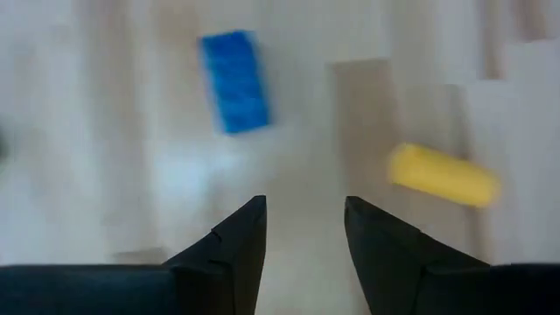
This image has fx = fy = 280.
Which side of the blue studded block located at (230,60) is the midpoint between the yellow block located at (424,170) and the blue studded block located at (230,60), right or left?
Right
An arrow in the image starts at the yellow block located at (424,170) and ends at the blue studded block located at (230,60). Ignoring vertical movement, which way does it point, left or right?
Left
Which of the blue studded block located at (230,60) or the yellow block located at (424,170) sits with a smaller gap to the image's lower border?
The yellow block
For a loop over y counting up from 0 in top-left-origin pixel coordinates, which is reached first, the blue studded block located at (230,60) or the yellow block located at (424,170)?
The blue studded block
